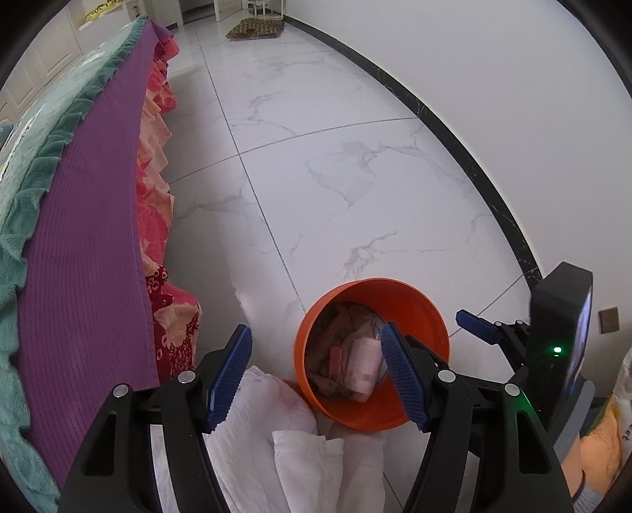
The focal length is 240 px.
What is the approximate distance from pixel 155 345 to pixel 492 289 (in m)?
0.88

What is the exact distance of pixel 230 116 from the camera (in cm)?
76.9

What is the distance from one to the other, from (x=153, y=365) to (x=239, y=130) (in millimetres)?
822

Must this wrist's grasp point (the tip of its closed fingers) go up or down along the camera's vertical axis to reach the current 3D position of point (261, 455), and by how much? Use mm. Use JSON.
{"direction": "down", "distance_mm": 99}

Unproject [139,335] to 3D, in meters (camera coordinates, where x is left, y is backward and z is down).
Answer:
(0.182, -0.198, 0.067)

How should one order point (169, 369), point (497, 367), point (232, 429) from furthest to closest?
point (497, 367)
point (169, 369)
point (232, 429)

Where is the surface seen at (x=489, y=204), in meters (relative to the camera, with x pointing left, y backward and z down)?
(-0.669, -0.724, -0.256)

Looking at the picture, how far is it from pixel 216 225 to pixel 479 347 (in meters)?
0.85

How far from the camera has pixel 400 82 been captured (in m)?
0.82

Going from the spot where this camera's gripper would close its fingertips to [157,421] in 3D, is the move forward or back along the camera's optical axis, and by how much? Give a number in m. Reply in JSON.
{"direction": "back", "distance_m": 0.073}

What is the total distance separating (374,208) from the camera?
2.225 ft

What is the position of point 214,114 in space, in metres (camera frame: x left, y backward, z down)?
(0.405, -0.771, -0.633)

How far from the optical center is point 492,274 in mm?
656

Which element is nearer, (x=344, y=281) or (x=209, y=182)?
(x=344, y=281)

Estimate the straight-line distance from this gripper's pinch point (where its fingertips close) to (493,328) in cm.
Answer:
16.7

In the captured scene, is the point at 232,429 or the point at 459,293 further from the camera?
the point at 459,293

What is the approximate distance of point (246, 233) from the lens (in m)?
0.63

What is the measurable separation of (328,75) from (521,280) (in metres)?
1.24

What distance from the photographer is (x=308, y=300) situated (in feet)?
1.93

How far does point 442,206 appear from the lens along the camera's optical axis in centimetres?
70.8

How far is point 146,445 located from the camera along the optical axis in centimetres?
4.9

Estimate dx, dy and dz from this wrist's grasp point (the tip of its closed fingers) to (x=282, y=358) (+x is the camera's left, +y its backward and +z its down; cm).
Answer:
(7.5, -41.5, 17.1)

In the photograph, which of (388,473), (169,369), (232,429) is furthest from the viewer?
(388,473)

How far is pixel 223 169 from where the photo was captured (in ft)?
2.25

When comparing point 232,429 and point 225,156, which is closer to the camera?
point 232,429

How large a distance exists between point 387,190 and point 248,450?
0.74 m

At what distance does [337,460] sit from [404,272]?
21.71 inches
